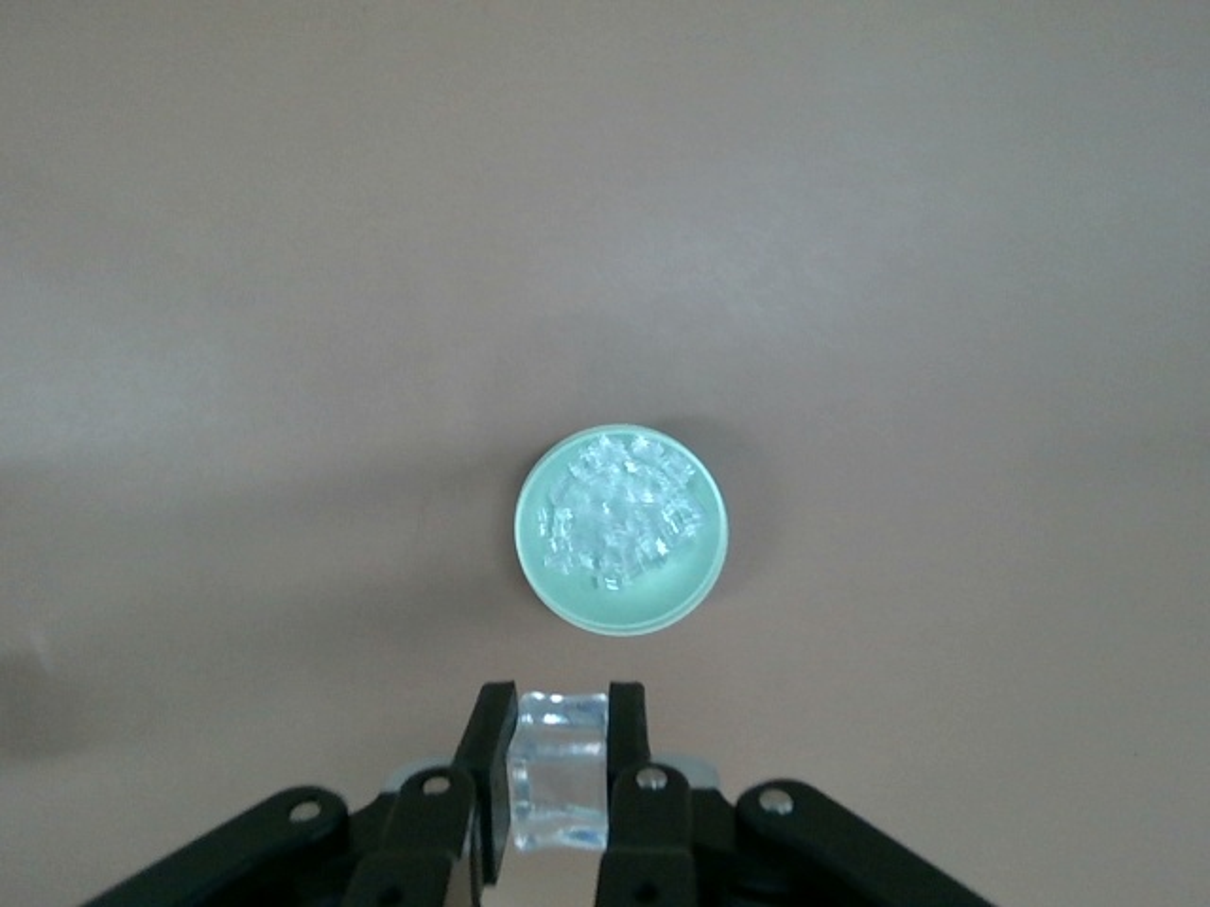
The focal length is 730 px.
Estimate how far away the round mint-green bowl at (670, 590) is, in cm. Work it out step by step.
Actual size ≈ 13.4 cm
Edges: (515, 530), (726, 530)
Size in pixels = 726 - 515 = 211 px
Depth = focal length * actual size / size in pixels = 730 * 13.4 / 211 = 46.4 cm
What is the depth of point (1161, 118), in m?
0.47
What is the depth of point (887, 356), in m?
0.49
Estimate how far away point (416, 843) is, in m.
0.10
